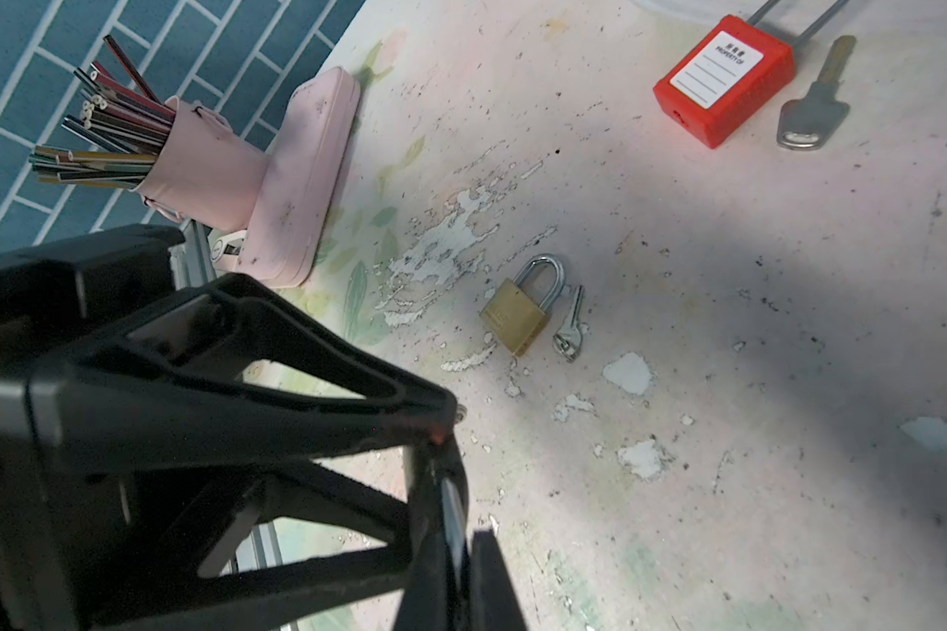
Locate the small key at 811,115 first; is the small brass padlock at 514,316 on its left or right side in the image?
left
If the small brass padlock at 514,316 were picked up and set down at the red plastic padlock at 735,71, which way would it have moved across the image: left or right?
right
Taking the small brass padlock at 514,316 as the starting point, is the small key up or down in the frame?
up
